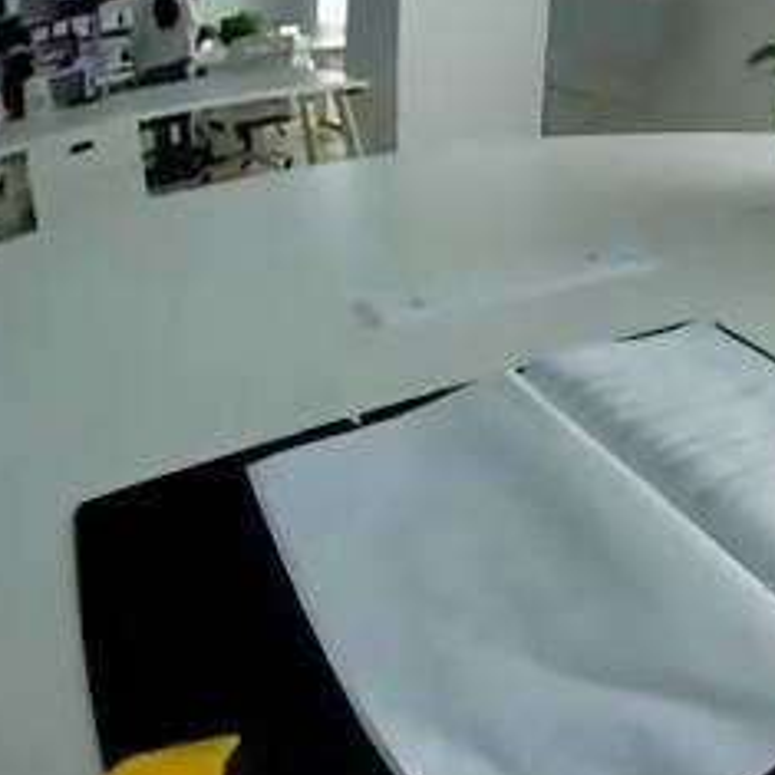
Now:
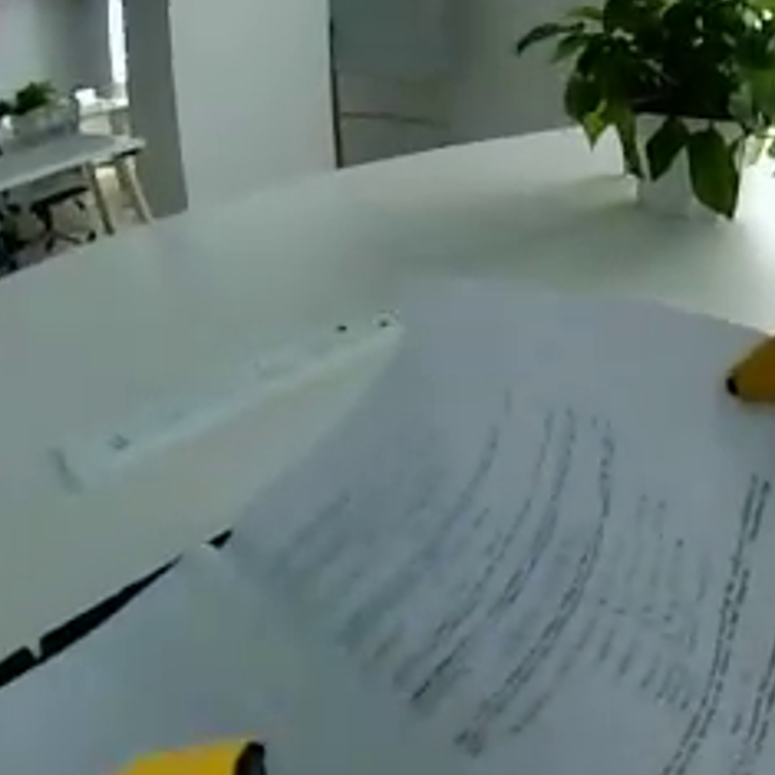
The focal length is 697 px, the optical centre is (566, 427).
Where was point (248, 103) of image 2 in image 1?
[465, 63]
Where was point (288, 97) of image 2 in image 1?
[503, 63]
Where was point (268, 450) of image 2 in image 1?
[544, 327]
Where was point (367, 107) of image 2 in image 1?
[576, 82]
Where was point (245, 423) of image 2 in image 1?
[523, 308]
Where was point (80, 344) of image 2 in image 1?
[360, 234]
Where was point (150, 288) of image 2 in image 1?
[416, 203]
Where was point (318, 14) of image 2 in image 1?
out of view
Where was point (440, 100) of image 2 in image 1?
[646, 88]
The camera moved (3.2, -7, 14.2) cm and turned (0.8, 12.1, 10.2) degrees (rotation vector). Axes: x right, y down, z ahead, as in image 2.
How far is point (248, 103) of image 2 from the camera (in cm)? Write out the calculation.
Match in image 1: (465, 63)
Lens distortion: too large to triangulate
Estimated depth ≈ 238.2 cm
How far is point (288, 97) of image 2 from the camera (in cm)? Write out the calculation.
Match in image 1: (503, 63)
Lens distortion: too large to triangulate
Estimated depth ≈ 251.5 cm
